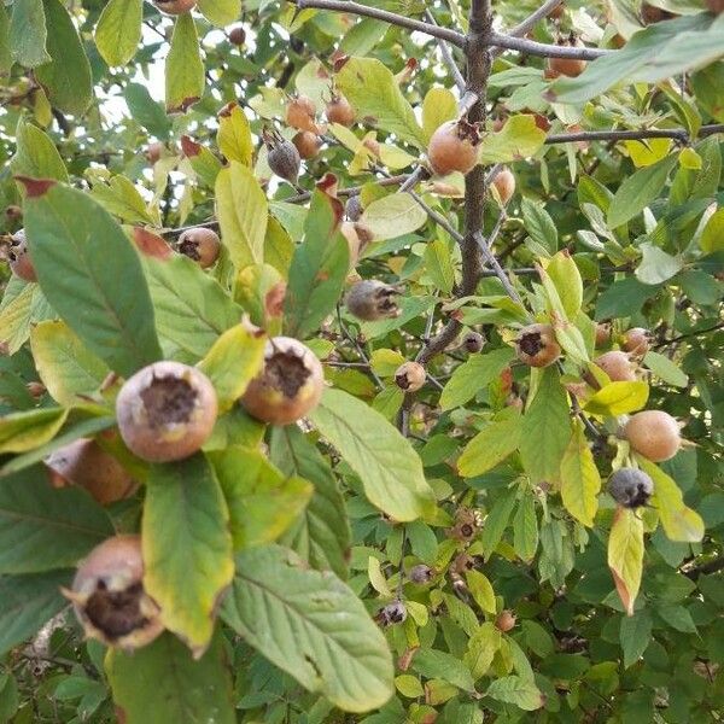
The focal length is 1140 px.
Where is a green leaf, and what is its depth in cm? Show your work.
Location: (187, 548)
Opposite edges: (180, 461), (194, 657)
Size in pixels = √((194 - 180)² + (657 - 461)²) = 196 px
Real size ≈ 7.3 cm
Depth = focal length × real size / size in pixels = 1140 × 7.3 / 196 = 42.5 cm
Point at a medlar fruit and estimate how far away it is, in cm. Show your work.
Location: (115, 595)
Opposite edges: (103, 542), (129, 650)
Size in pixels = √((129 - 103)² + (650 - 542)²) = 111 px
Real size ≈ 4.2 cm
Depth = focal length × real size / size in pixels = 1140 × 4.2 / 111 = 43.1 cm
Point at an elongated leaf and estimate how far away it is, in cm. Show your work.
Location: (92, 275)
Opposite edges: (31, 181), (140, 365)
Size in pixels = √((140 - 31)² + (365 - 181)²) = 214 px
Real size ≈ 8.8 cm
Depth = focal length × real size / size in pixels = 1140 × 8.8 / 214 = 46.9 cm
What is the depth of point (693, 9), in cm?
57.3
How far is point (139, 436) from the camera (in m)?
0.430
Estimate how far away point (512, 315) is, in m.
0.686
